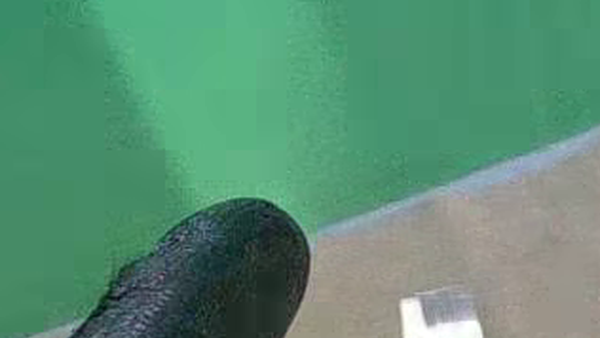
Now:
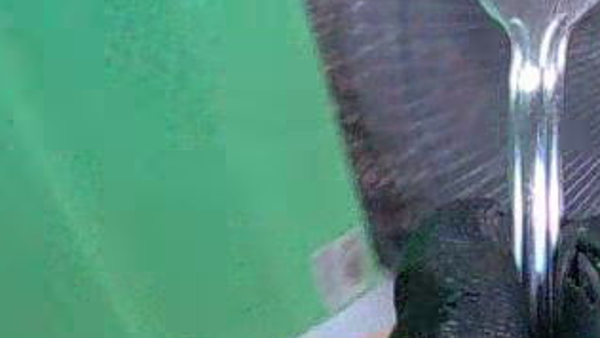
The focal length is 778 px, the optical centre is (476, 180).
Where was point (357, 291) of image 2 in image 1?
out of view
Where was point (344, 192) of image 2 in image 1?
out of view
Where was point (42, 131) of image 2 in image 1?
out of view
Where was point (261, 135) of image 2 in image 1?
out of view
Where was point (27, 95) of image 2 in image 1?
out of view
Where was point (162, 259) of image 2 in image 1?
out of view
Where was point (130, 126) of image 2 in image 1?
out of view
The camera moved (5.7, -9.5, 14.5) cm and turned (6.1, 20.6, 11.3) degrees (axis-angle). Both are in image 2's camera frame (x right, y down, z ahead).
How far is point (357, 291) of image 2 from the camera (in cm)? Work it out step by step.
Same point in image 1: out of view, so can't triangulate
Estimated depth ≈ 32.2 cm
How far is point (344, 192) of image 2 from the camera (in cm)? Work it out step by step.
Same point in image 1: out of view, so can't triangulate
Estimated depth ≈ 30.2 cm
